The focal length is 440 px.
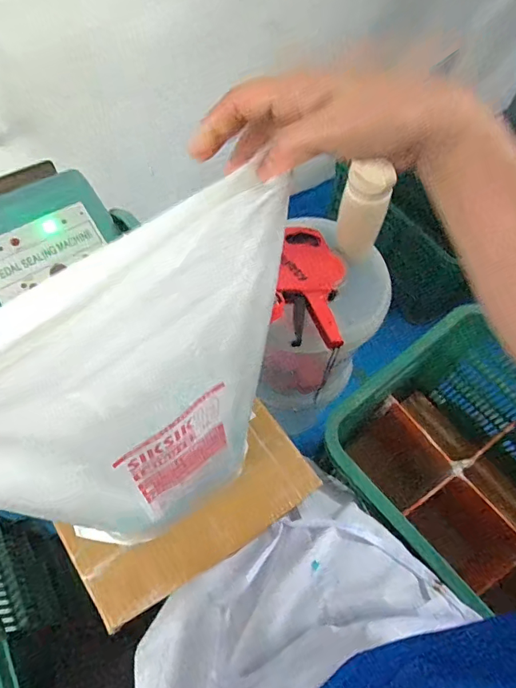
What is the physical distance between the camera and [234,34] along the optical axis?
997 millimetres

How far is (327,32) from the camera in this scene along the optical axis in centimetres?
108.3

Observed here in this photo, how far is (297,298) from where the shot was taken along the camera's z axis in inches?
27.61

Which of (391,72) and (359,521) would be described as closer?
(359,521)

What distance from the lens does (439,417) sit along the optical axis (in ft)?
3.001

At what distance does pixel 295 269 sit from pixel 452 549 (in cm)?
51.0

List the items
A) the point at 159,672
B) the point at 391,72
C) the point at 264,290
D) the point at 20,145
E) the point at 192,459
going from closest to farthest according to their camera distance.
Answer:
the point at 264,290
the point at 192,459
the point at 159,672
the point at 20,145
the point at 391,72

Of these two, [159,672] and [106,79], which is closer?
[159,672]

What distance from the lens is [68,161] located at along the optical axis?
37.91 inches

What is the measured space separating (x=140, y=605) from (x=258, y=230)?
1.426ft

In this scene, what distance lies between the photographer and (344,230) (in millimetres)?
686

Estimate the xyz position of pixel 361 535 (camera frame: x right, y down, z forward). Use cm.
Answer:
(11.8, 21.8, 50.4)

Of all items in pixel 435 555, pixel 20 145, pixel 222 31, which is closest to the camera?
pixel 435 555

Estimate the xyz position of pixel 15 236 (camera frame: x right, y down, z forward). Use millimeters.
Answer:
(-269, -120, 491)

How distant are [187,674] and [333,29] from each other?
4.253 feet

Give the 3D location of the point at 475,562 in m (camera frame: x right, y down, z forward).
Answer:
(0.336, 0.338, 0.685)

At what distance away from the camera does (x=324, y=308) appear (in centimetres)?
69.2

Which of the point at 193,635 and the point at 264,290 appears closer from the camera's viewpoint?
the point at 264,290

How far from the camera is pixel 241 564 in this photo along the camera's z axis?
0.527 m

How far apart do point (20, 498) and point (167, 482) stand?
12.9 cm

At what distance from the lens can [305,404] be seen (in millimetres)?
826

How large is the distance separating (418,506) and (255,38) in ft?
3.383

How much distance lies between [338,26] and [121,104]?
22.10 inches
